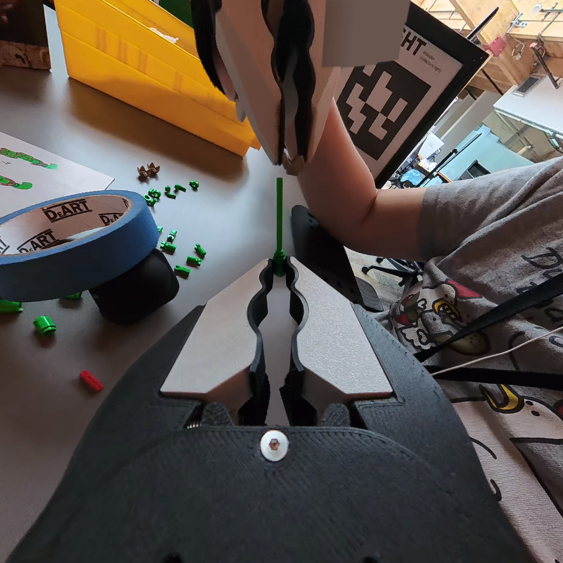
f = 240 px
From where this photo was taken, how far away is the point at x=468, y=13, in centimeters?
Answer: 449.2 cm
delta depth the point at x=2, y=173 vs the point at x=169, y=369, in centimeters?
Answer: 12.6 cm
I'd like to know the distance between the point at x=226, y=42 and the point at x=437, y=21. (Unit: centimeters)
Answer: 53.9 cm
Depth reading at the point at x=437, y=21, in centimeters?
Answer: 40.5 cm
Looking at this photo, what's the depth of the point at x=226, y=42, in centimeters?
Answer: 10.5 cm
